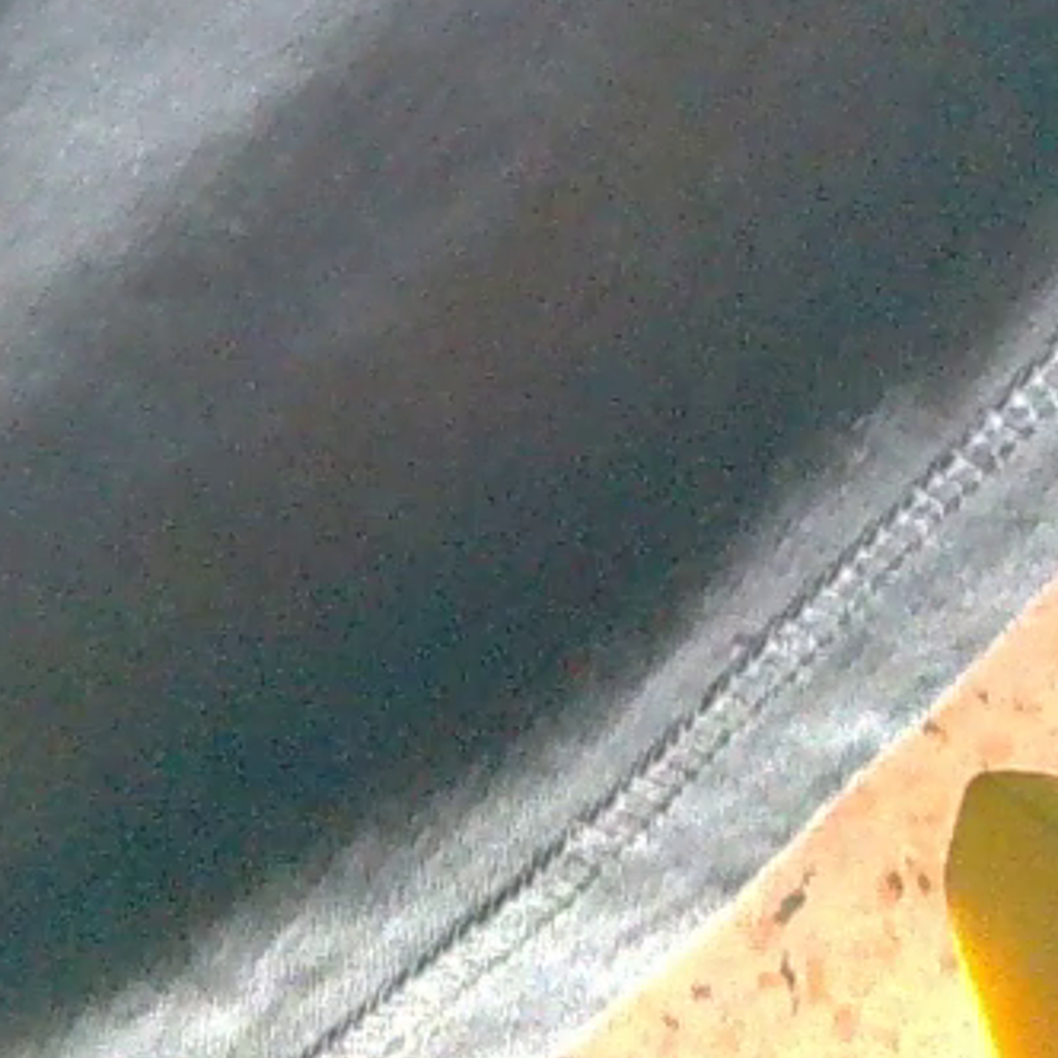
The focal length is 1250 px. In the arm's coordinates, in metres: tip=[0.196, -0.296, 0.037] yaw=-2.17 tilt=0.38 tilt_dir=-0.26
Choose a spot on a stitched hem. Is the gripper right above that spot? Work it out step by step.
Stitched hem: at (897, 540)
Going straight down, the gripper lands at: (467, 723)
Error right in the picture ≈ 0.038 m
Error up in the picture ≈ 0.020 m
Picture right, in the arm's axes = (cos(yaw), sin(yaw)) = (cos(-2.17), sin(-2.17)) = (-0.564, -0.826)
Picture up, in the arm's axes = (-sin(yaw), cos(yaw)) = (0.826, -0.564)
Move = error right × picture right + error up × picture up = 0.038 × (-0.564, -0.826) + 0.020 × (0.826, -0.564) = (-0.005, -0.043) m
New position = tip + move = (0.196, -0.296) + (-0.005, -0.043) = (0.191, -0.339) m
Length of the move = √((-0.005)² + (-0.043)²) = 0.043 m
Lined up (within 0.02 m)? 0.043 ≥ 0.02, so no
